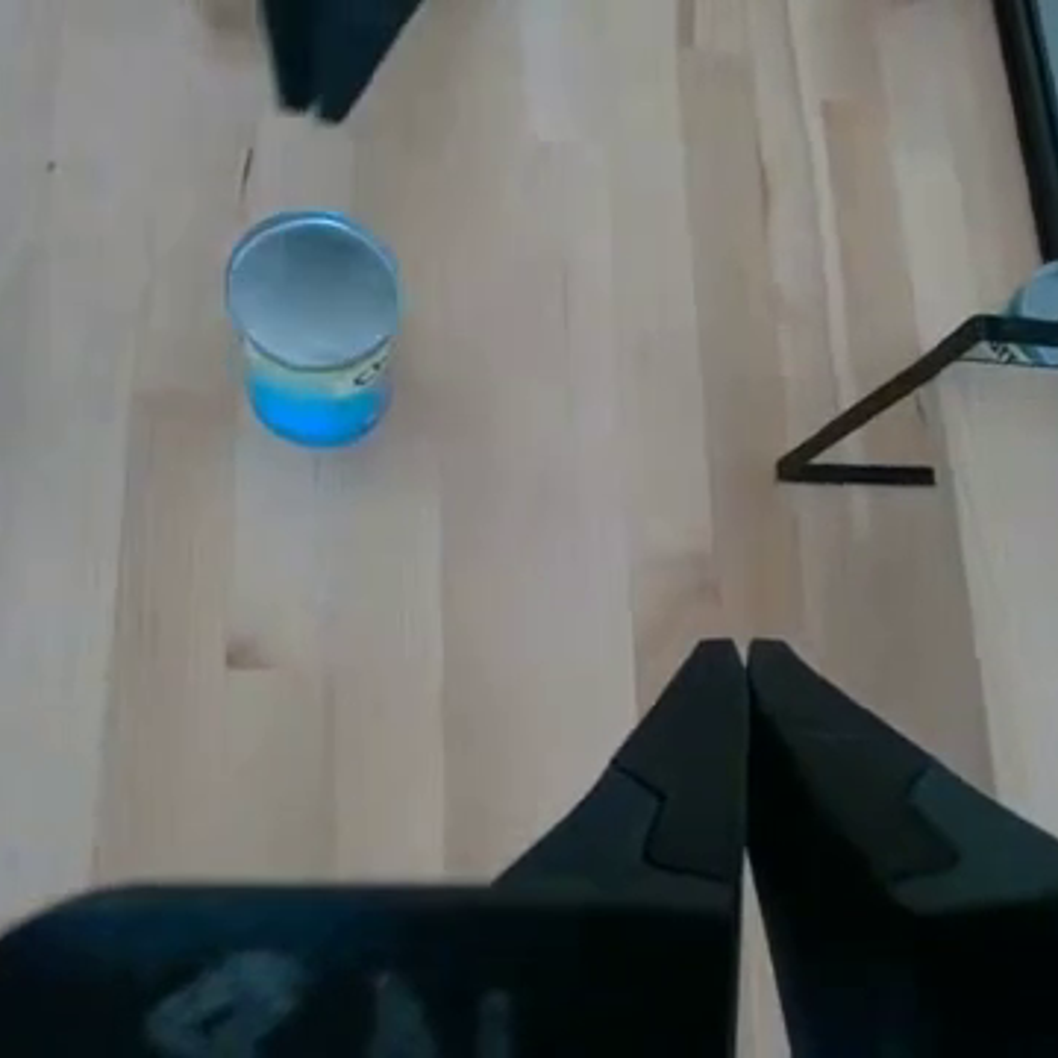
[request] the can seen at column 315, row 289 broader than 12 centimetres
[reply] No
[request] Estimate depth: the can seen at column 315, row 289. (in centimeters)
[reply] 38.3 centimetres
